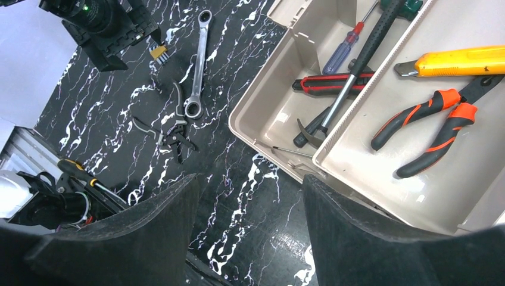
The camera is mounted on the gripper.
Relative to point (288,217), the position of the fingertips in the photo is higher.
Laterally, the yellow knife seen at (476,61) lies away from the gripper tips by 8.7 inches to the right.
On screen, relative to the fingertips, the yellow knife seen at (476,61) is higher.
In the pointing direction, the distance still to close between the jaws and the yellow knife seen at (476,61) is 5.2 inches.
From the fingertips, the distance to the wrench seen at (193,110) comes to 15.1 inches.
